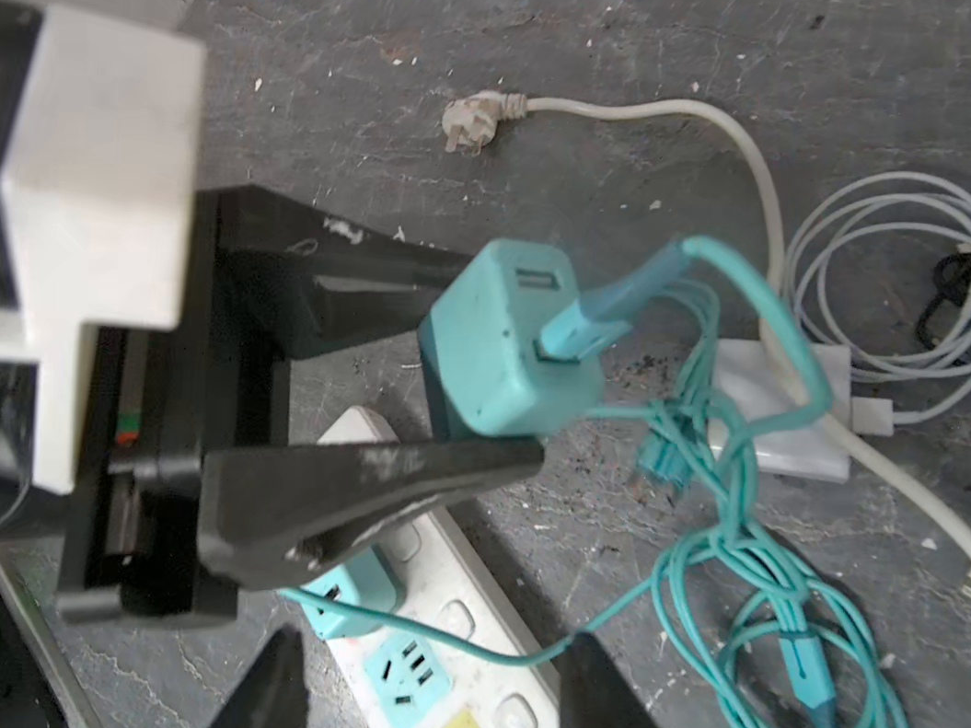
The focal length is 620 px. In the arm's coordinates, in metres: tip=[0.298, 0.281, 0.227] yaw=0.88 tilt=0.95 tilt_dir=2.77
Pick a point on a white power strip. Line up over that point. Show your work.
White power strip: at (456, 596)
Where the gripper would land: (622, 614)
Offset right in the image ≈ -0.068 m
Offset up in the image ≈ 0.007 m
Image right, in the arm's axes = (cos(yaw), sin(yaw)) = (cos(0.88), sin(0.88)) = (0.637, 0.771)
Image up, in the arm's axes = (-sin(yaw), cos(yaw)) = (-0.771, 0.637)
Move = offset right · image right + offset up · image up = -0.068 · (0.637, 0.771) + 0.007 · (-0.771, 0.637) = (-0.049, -0.048) m
New position = tip + move = (0.298, 0.281) + (-0.049, -0.048) = (0.249, 0.233) m
Length of the move = √((-0.049)² + (-0.048)²) = 0.069 m
Lined up before the move (within 0.02 m)? 0.069 ≥ 0.02, so no
